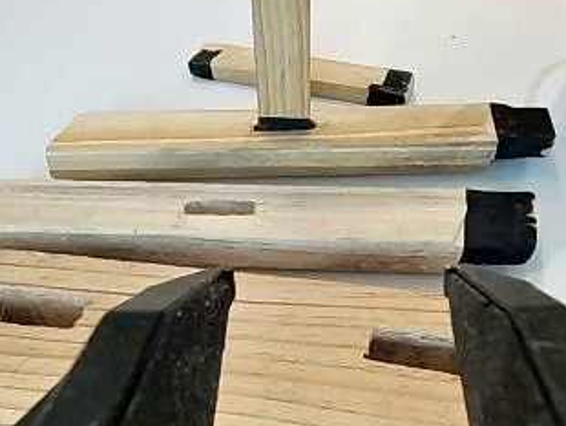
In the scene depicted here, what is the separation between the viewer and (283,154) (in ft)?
0.863

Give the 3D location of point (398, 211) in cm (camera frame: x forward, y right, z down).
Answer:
(23.3, 5.0, -0.1)

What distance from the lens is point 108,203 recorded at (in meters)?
0.248

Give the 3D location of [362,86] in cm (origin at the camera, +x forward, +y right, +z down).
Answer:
(29.8, 4.3, -6.7)

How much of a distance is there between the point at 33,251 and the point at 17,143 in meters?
0.106

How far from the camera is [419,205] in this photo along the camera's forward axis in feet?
0.767

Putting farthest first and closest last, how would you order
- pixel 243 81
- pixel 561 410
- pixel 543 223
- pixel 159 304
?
pixel 243 81 → pixel 543 223 → pixel 159 304 → pixel 561 410

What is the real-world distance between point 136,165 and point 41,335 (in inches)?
3.98

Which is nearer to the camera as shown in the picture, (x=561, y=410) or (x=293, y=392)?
(x=561, y=410)

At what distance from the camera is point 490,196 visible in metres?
0.232

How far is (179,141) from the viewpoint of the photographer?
0.269 meters

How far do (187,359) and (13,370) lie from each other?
13.4 cm

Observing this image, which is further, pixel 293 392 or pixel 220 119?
pixel 220 119

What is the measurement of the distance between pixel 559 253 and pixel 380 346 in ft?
0.312

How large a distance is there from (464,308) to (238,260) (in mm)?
149

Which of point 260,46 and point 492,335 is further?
point 260,46

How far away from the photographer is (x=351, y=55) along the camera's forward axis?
13.84 inches

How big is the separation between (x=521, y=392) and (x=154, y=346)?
46 mm

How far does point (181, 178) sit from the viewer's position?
0.276 metres

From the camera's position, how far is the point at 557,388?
0.059 m

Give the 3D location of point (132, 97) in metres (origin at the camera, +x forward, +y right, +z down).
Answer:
(0.334, -0.087, -0.066)

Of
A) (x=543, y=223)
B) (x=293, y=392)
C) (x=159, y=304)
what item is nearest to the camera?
(x=159, y=304)

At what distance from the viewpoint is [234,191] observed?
251mm
